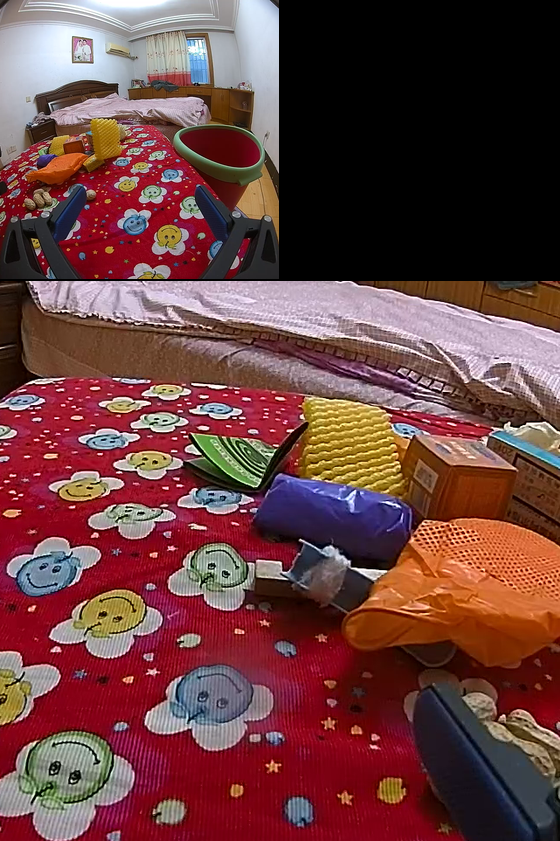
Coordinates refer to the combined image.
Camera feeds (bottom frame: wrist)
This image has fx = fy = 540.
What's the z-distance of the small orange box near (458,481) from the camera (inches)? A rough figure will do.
approximately 10 inches
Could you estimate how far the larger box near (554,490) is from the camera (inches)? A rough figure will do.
approximately 11 inches
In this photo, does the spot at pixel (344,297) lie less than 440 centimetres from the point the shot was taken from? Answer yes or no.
yes
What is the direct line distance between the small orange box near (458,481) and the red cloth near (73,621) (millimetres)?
approximately 196 millimetres
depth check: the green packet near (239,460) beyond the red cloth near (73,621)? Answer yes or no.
yes
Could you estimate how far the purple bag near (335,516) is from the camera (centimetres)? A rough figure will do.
approximately 25 centimetres
